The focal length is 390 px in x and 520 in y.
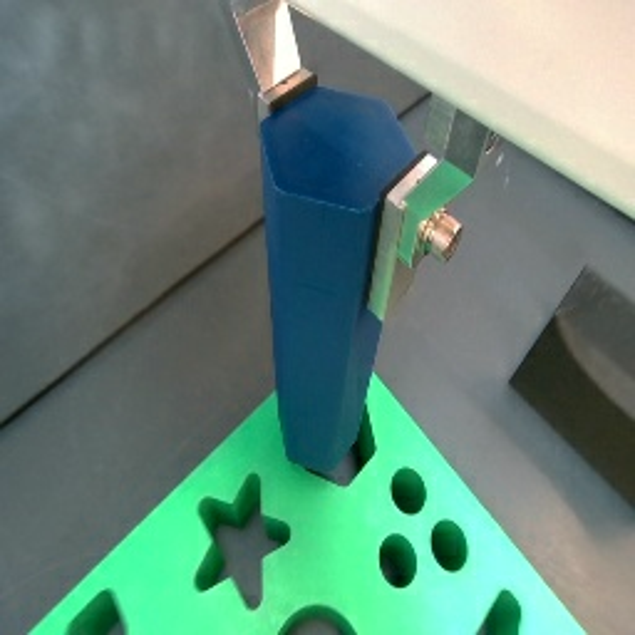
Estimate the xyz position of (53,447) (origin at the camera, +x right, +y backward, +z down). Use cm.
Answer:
(-19.8, -29.7, 7.4)

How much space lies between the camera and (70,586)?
25.5cm

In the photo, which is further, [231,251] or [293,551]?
[231,251]

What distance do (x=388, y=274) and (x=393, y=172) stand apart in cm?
2.3

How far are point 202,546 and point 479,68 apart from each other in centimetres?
22.2

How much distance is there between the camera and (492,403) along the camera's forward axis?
320 mm

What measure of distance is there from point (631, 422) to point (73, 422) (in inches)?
15.98

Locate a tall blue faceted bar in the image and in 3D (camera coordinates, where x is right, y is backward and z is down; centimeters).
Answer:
(323,301), at (0.5, -13.0, -0.5)

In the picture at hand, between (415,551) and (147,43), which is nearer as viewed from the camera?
(415,551)

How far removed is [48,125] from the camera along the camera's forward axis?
0.295 meters

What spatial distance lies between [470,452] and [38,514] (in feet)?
1.054

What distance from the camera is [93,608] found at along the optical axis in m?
0.215

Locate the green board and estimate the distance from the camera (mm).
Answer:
(162, 569), 217 mm

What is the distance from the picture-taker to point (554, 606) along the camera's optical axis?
0.212 metres

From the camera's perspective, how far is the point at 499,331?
0.352 m

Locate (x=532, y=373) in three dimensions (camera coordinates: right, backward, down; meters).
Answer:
(0.175, -0.304, 0.031)

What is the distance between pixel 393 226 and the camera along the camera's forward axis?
0.364 feet

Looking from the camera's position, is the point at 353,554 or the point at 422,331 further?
the point at 422,331

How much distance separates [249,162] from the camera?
389 millimetres
